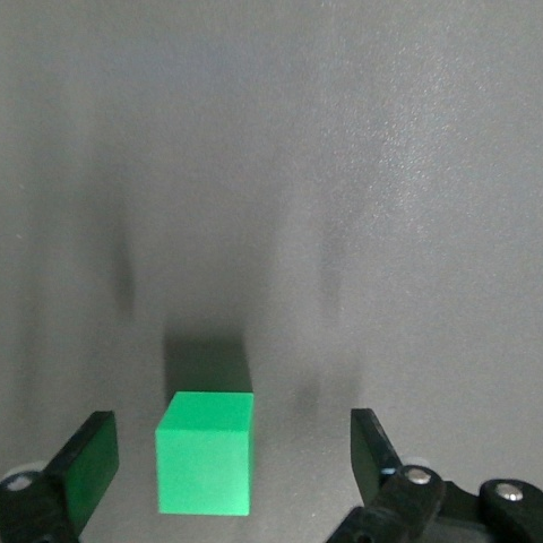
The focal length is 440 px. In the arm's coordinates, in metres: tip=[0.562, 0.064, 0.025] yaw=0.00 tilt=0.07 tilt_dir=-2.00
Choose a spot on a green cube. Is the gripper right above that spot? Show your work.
Green cube: pixel (205, 453)
Going straight down, the gripper lands at: (235, 442)
Gap right in the image ≈ -0.011 m
Gap up in the image ≈ -0.003 m
Image right, in the arm's axes = (cos(yaw), sin(yaw)) = (cos(0.00), sin(0.00)) = (1.000, 0.000)
Image up, in the arm's axes = (-sin(yaw), cos(yaw)) = (0.000, 1.000)
Move = gap right × image right + gap up × image up = -0.011 × (1.000, 0.000) + (-0.003) × (0.000, 1.000) = (-0.011, -0.003) m
New position = tip + move = (0.562, 0.064) + (-0.011, -0.003) = (0.551, 0.061) m
Distance to move = √((-0.011)² + (-0.003)²) = 0.011 m
Lined up (within 0.02 m)? 0.011 < 0.02, so yes
